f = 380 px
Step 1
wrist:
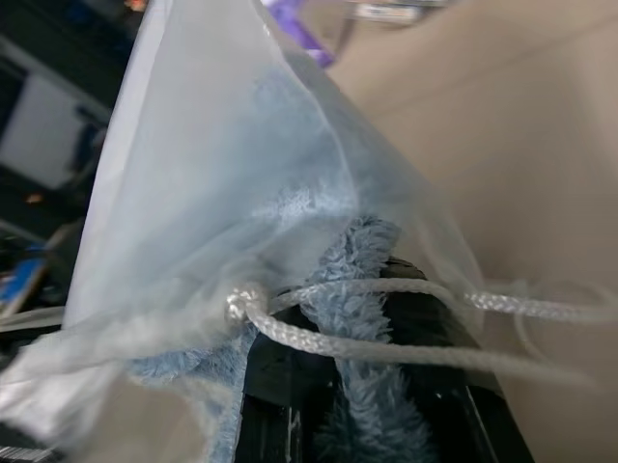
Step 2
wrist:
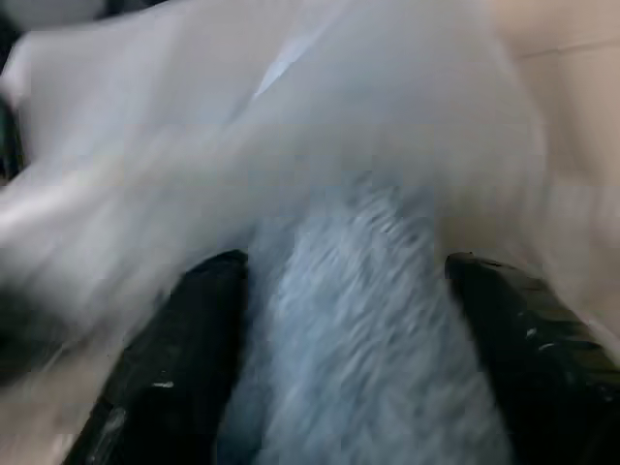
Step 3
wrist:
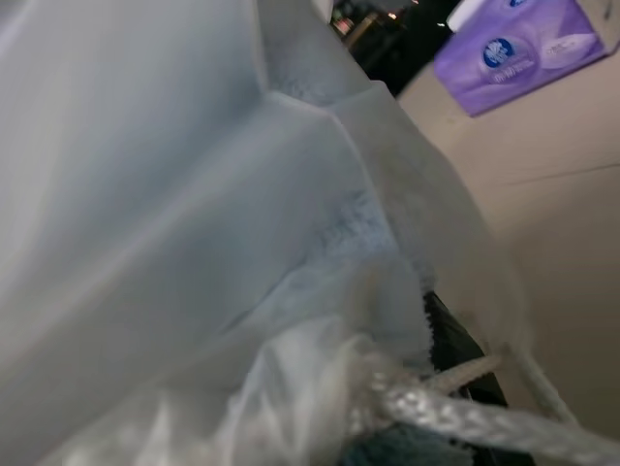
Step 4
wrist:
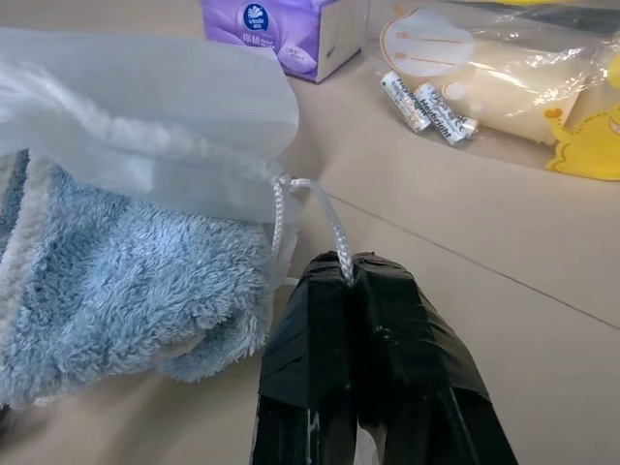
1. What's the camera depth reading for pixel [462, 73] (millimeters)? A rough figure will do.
242 mm
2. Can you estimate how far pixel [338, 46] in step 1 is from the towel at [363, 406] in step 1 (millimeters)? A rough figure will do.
368 mm
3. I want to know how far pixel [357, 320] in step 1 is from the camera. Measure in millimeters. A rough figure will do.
61 mm
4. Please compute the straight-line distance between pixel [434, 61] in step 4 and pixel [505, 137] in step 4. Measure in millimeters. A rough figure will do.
73 mm
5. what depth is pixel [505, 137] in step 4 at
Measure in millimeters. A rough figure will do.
264 mm
